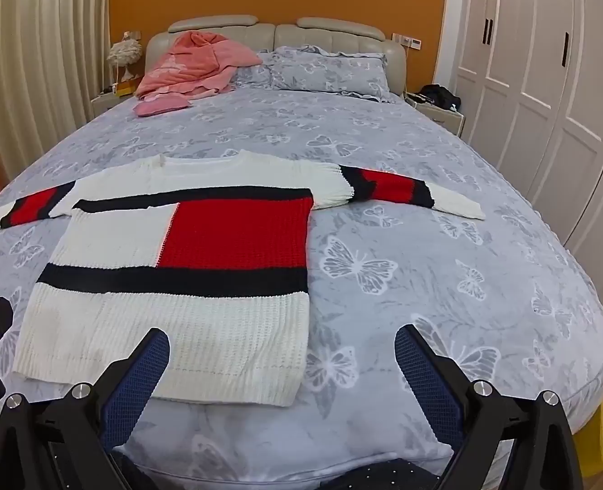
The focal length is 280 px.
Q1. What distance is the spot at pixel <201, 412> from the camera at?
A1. 224 millimeters

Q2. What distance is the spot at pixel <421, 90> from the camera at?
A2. 1987 millimeters

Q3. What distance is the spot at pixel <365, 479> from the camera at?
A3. 169 millimeters

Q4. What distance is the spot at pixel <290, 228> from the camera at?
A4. 431 millimeters

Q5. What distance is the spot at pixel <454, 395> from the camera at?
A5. 66 millimeters

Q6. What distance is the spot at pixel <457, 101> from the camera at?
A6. 1824 millimeters

